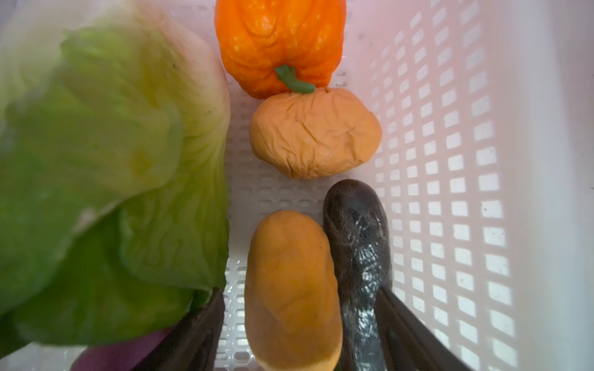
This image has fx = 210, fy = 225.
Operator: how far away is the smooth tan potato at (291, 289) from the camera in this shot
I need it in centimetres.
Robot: The smooth tan potato at (291, 289) sits about 10.3 centimetres away.
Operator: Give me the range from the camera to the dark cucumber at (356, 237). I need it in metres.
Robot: The dark cucumber at (356, 237) sits about 0.126 metres away.
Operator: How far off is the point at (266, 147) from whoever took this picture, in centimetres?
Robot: Roughly 11.9 centimetres.
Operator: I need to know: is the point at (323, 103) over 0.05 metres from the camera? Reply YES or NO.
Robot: YES.
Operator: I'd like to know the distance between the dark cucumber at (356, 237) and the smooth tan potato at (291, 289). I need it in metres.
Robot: I get 0.049 metres.
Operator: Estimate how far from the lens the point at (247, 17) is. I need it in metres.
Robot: The point at (247, 17) sits about 0.107 metres away.
